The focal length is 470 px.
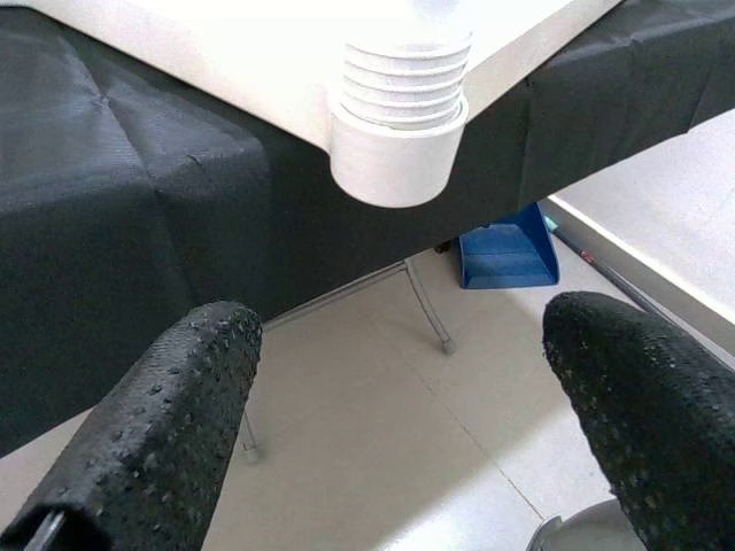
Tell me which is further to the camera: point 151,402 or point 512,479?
point 512,479

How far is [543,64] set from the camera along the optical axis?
1.051 feet

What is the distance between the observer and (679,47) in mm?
395

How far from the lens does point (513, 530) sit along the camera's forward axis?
80.3 cm

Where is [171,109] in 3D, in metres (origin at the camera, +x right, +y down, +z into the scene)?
(-0.114, -0.094, 0.263)

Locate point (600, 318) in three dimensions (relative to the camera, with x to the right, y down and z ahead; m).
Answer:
(0.042, 0.008, 0.085)

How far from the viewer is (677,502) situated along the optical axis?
6.4cm

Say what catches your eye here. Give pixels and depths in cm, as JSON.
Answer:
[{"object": "white cups", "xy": [399, 127], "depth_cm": 19.5}]

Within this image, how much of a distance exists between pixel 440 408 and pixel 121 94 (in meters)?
0.820

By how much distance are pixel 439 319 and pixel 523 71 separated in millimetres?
795

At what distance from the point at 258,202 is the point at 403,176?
0.259ft

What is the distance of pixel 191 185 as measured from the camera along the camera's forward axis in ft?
0.720

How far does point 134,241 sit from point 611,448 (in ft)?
0.674

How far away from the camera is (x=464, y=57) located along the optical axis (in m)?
0.182

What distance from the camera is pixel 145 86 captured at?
28.2 cm

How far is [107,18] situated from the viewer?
1.002 ft
